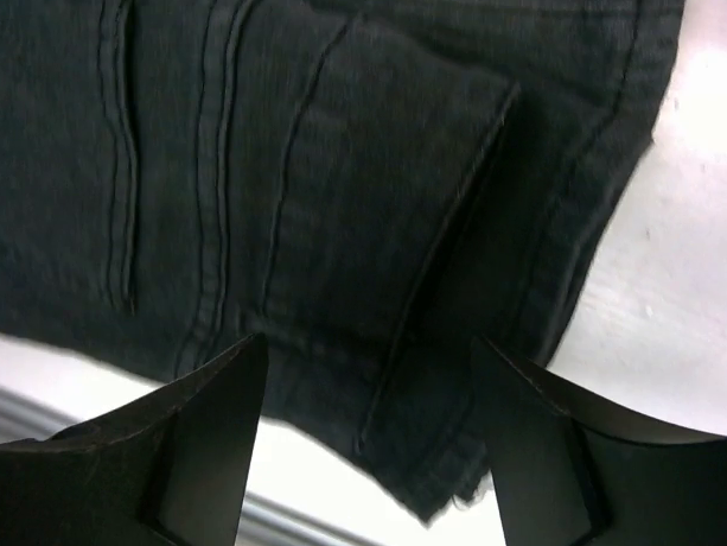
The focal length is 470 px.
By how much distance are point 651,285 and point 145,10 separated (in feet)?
0.664

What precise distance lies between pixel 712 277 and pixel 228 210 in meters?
0.179

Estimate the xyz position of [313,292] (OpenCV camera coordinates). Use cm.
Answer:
(-1.9, 0.7, 17.5)

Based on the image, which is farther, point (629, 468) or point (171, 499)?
point (171, 499)

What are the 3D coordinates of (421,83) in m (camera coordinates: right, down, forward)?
(0.018, -0.058, 0.142)

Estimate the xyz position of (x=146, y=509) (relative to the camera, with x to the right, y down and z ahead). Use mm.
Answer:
(-33, 36, 71)

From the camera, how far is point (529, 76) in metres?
0.139

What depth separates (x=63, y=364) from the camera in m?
0.245

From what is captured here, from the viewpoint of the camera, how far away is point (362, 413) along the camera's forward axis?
0.611 feet

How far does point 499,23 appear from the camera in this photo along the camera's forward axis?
5.50 inches

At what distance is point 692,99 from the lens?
152mm

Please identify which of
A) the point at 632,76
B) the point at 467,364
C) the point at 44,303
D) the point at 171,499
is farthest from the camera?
the point at 44,303

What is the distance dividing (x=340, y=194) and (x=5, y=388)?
0.235m

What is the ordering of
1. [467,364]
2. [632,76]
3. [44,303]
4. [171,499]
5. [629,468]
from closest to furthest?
[629,468] → [171,499] → [632,76] → [467,364] → [44,303]

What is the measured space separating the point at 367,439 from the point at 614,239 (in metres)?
0.123

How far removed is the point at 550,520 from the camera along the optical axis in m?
0.084

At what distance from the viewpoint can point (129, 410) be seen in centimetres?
9.0

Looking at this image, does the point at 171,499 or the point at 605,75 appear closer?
the point at 171,499

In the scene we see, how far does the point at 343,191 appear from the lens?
15.7cm

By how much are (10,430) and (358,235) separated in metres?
0.251

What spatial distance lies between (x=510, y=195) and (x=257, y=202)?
0.284 feet

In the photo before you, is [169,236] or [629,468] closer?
[629,468]

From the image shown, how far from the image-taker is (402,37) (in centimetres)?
14.2
